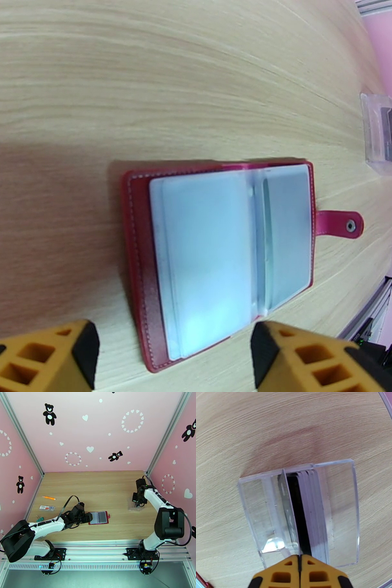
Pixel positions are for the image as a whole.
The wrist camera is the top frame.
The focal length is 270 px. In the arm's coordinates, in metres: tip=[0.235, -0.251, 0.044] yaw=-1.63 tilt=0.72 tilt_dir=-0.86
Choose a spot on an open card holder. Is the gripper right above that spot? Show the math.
Open card holder: pixel (212, 258)
Where the gripper would land: (138, 308)
Offset right in the picture ≈ 0.039 m
Offset up in the picture ≈ 0.019 m
Picture right, in the arm's axes = (cos(yaw), sin(yaw)) = (cos(-1.63), sin(-1.63)) = (-0.059, -0.998)
Picture up, in the arm's axes = (-sin(yaw), cos(yaw)) = (0.998, -0.059)
Move = offset right × picture right + offset up × picture up = 0.039 × (-0.059, -0.998) + 0.019 × (0.998, -0.059) = (0.017, -0.040) m
Goal = tip + move = (0.235, -0.251) + (0.017, -0.040) = (0.252, -0.291) m
Length of the move = √(0.017² + (-0.040)²) = 0.043 m
Lined up (within 0.02 m)? 0.043 ≥ 0.02, so no
